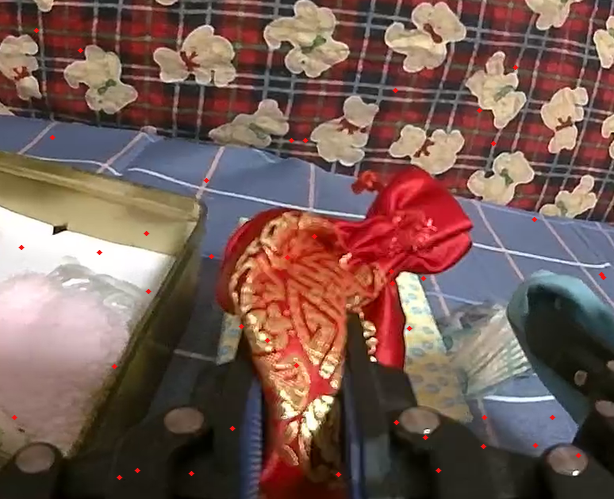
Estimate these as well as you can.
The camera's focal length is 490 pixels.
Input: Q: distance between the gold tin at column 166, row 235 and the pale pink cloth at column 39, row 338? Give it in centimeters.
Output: 12.8 centimeters.
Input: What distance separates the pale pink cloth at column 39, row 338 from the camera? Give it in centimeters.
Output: 14.5 centimeters.
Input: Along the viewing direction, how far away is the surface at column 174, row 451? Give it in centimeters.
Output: 7.2 centimeters.
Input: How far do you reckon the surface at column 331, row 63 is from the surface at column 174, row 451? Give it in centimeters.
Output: 40.4 centimeters.
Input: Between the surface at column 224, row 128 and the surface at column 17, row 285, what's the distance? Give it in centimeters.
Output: 33.0 centimeters.
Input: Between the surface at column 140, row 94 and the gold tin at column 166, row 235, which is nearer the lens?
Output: The gold tin at column 166, row 235.
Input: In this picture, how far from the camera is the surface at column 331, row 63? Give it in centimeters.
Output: 41.9 centimeters.
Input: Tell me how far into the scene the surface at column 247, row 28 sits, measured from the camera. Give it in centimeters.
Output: 39.5 centimeters.
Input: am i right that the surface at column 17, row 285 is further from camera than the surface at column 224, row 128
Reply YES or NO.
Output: NO.
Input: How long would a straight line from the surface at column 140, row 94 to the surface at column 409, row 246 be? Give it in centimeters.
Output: 37.4 centimeters.
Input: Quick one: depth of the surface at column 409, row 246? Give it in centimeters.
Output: 14.2 centimeters.
